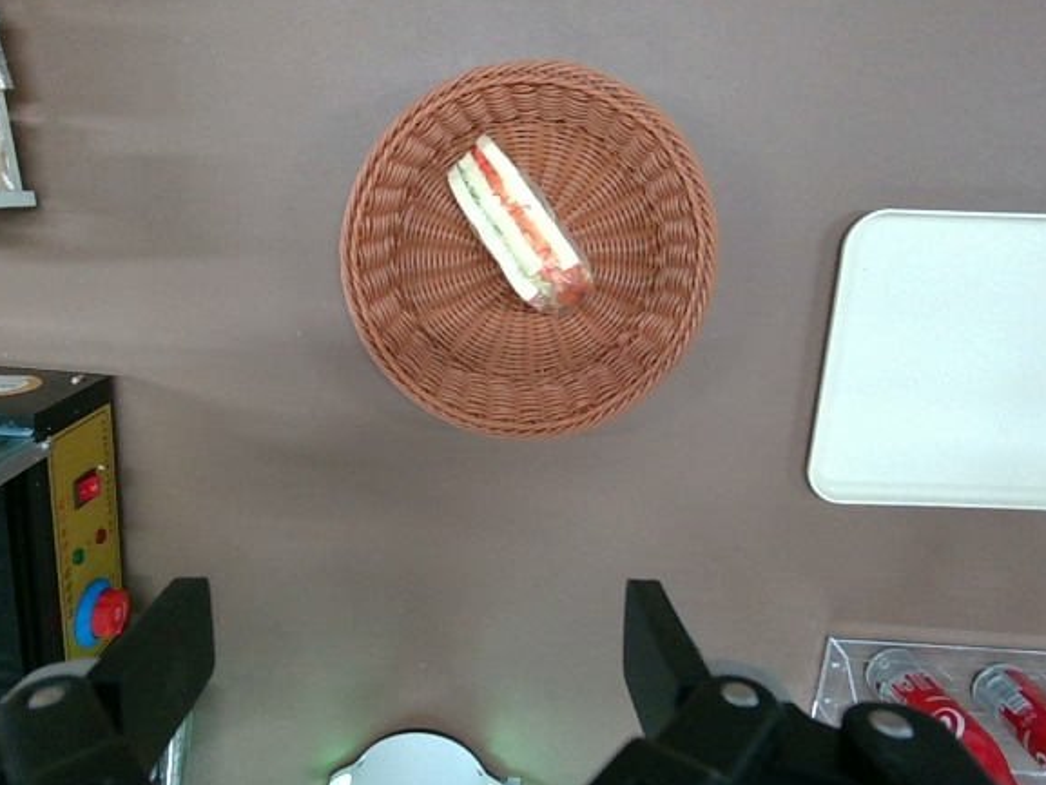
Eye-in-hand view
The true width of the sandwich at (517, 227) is 5 centimetres.
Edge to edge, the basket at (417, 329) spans 29 centimetres.
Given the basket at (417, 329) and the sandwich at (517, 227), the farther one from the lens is the basket.
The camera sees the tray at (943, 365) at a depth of 62 centimetres.
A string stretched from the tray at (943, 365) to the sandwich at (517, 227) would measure 41 centimetres.
